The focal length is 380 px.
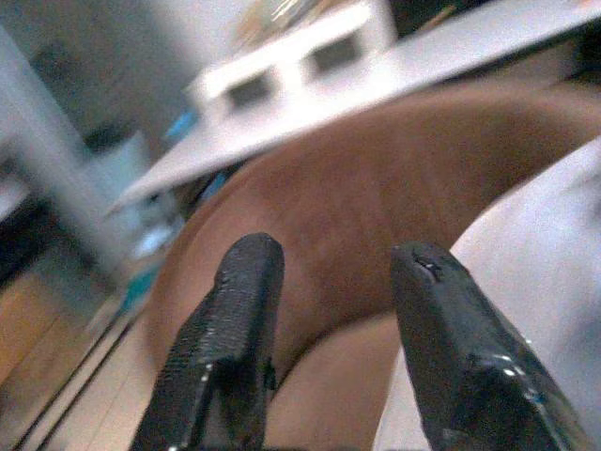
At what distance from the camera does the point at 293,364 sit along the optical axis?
2.396 feet

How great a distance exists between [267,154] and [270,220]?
0.14 meters

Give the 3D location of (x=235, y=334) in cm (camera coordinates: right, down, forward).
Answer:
(-1.1, 1.8, 6.2)

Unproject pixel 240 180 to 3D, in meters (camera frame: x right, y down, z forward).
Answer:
(-0.123, -0.086, 0.744)

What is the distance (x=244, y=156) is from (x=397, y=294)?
2.557ft

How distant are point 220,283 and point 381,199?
0.63 meters

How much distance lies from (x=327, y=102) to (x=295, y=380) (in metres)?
0.61

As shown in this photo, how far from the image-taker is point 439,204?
65.3 centimetres

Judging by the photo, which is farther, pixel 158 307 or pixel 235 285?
pixel 158 307

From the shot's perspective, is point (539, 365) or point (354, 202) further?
point (354, 202)

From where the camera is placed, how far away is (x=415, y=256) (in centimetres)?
8.7

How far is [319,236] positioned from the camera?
714 mm

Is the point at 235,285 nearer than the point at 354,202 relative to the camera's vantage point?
Yes

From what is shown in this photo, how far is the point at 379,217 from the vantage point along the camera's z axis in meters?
0.69

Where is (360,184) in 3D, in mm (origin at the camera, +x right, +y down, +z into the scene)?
(102, -73, 693)

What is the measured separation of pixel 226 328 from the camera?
0.207ft

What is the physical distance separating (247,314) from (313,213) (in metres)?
0.65

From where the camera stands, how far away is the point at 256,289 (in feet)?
0.24

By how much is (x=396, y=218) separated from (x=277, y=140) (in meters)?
0.30

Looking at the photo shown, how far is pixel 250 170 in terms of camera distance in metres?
0.75

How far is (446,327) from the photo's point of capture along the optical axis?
0.219 ft

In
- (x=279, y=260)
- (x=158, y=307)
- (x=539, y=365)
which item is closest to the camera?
(x=539, y=365)

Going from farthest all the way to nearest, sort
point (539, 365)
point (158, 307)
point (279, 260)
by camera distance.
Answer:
point (158, 307) > point (279, 260) > point (539, 365)
